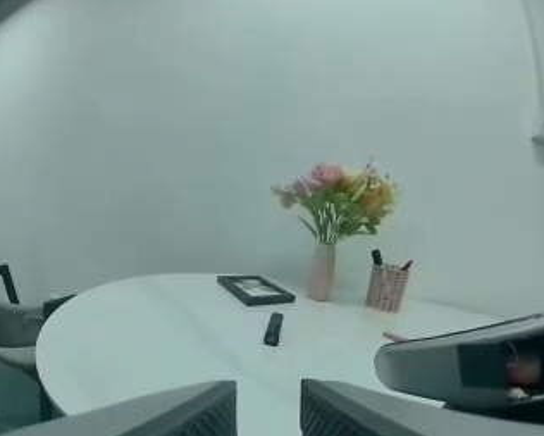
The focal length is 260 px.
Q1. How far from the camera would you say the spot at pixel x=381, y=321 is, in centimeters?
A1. Depth: 49.3 cm.

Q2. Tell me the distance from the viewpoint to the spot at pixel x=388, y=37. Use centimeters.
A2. 72.6 cm or so.

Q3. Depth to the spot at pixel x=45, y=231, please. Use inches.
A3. Somewhere near 39.5 in.

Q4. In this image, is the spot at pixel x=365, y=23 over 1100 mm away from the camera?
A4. No.

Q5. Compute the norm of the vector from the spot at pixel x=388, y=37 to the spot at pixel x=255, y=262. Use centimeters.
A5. Best guess: 83.8 cm.

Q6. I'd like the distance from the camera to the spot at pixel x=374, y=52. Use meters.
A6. About 0.734 m from the camera.

